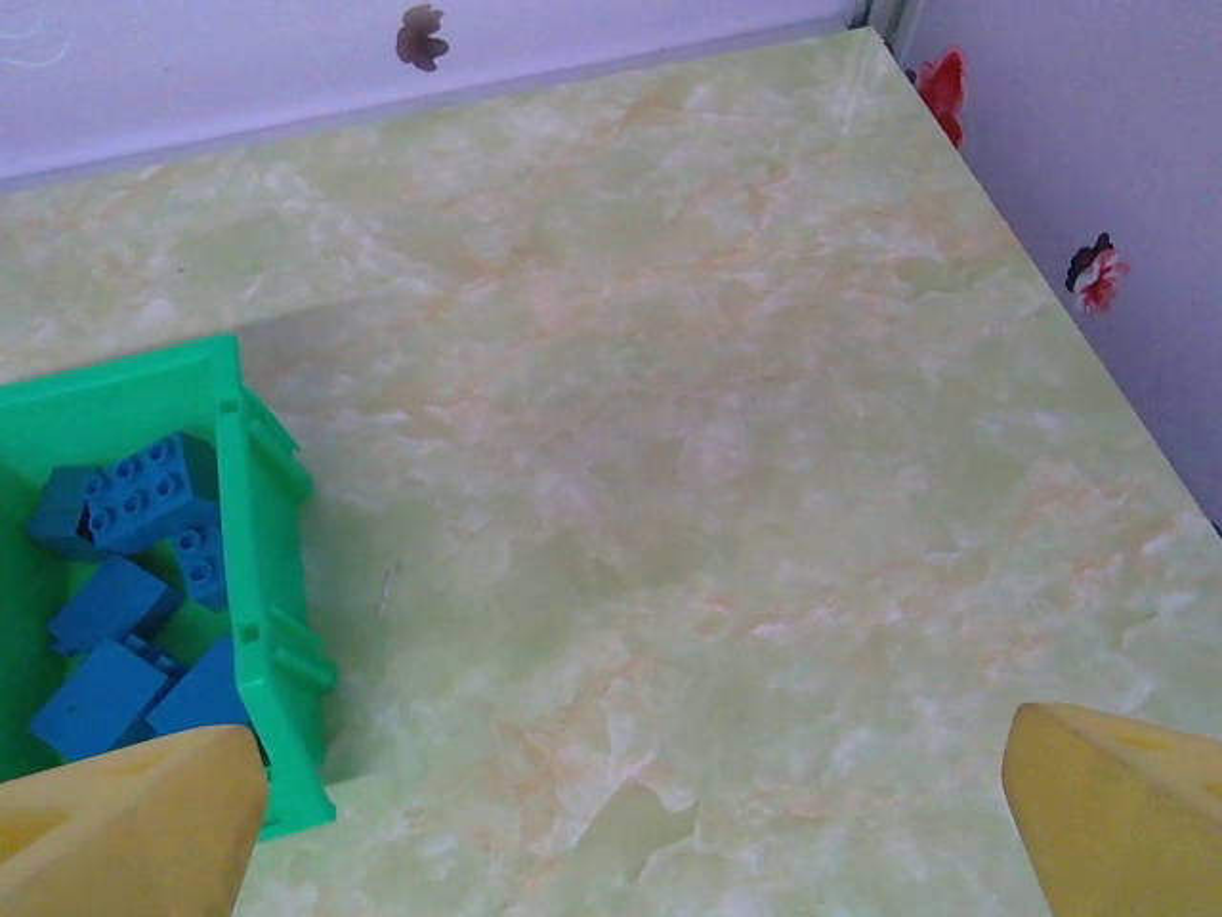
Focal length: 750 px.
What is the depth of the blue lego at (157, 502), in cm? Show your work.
True size ≈ 3.6 cm
Edge pixels: (136, 454), (171, 534)
Size in the image = √((171 − 136)² + (534 − 454)²) = 87 px
Distance = focal length × true size / size in the image = 750 × 3.6 / 87 = 31.0 cm
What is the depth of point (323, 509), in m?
0.341
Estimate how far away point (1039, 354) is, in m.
0.374
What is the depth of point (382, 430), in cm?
36.0
